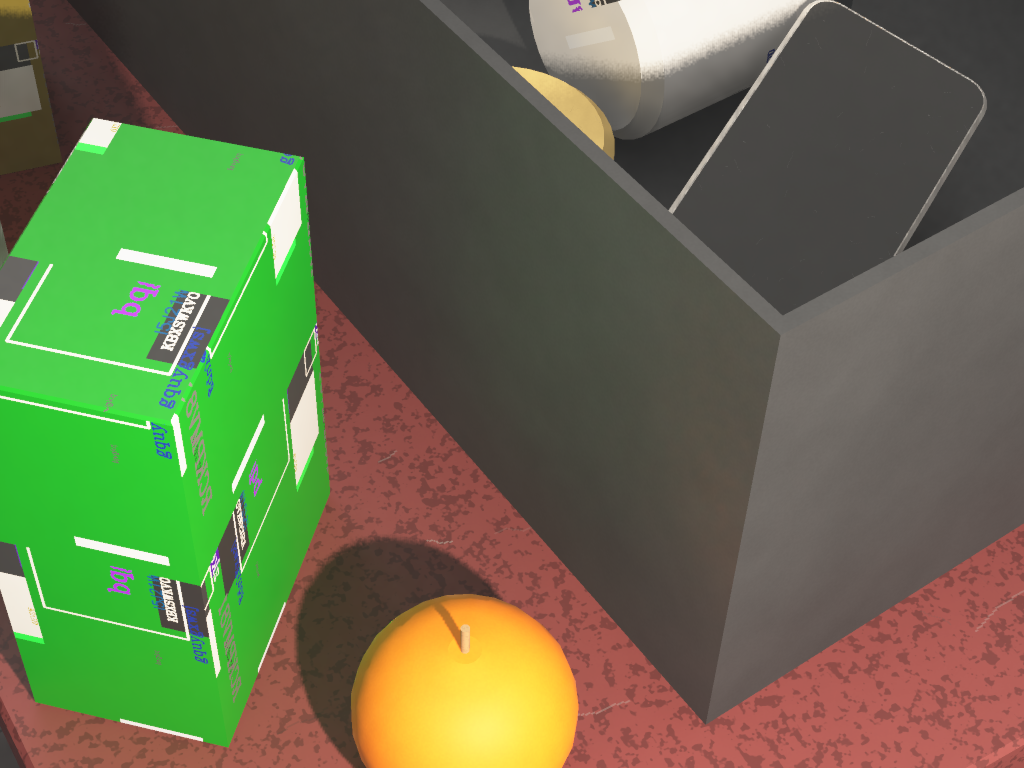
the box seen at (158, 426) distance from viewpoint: 17.3 in
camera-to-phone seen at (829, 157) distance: 26.3 in
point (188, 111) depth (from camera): 28.0 in
